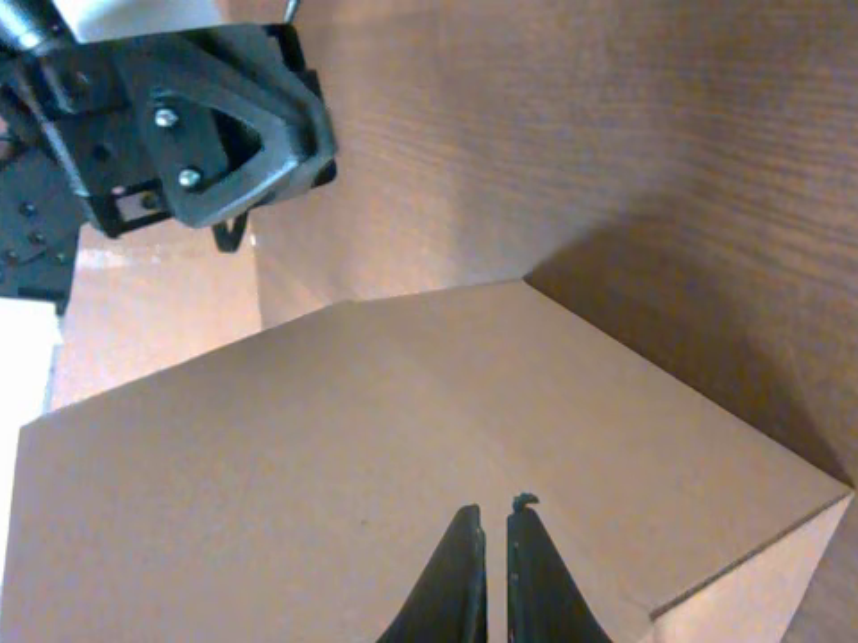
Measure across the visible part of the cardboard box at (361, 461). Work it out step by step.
Physical size ~ 24.7 cm
Opposite edges: (18, 461), (803, 461)
Apparent size = 803 - 18 = 785 px
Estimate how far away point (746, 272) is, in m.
0.210
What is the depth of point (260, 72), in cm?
18.7
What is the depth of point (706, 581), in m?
0.146
